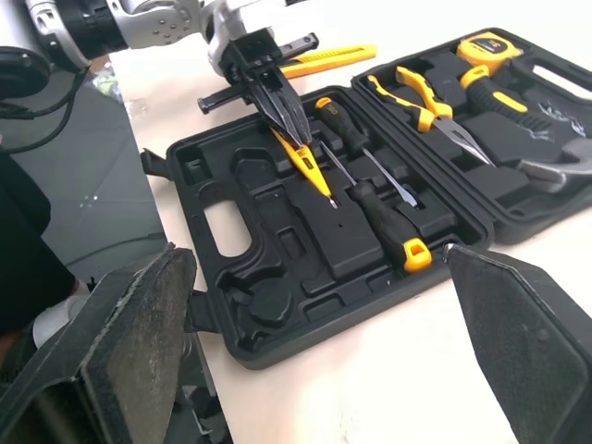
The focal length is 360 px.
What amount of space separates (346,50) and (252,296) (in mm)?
350

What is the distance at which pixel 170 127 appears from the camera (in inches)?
16.47

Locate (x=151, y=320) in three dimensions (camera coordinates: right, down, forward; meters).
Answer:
(-0.028, 0.019, 0.070)

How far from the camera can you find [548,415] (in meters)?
0.063

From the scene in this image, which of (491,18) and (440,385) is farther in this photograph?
(491,18)

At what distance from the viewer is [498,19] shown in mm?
473

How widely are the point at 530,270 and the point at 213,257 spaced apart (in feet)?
0.709

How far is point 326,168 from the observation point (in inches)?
12.41

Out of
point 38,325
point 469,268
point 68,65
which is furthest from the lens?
point 38,325

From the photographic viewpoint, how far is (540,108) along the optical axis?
310mm

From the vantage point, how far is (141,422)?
0.066 m

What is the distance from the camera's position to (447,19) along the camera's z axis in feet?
1.613

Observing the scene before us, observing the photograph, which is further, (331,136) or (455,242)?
(331,136)

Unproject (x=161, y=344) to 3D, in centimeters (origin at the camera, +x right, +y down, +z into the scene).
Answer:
(-2.7, 2.5, 7.4)

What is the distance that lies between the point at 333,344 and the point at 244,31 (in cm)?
23.9

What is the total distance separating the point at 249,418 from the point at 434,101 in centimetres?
30.1

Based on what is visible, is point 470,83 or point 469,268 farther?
point 470,83

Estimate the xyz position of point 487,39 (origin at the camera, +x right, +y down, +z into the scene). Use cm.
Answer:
(20.5, -19.3, 38.3)

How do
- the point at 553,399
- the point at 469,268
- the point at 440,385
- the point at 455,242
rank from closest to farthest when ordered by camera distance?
the point at 553,399
the point at 469,268
the point at 440,385
the point at 455,242

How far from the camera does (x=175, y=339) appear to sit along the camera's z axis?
83mm

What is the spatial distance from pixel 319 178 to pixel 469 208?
11.6cm

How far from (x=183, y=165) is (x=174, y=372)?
0.291 m

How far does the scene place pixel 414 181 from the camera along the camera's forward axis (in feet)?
0.958
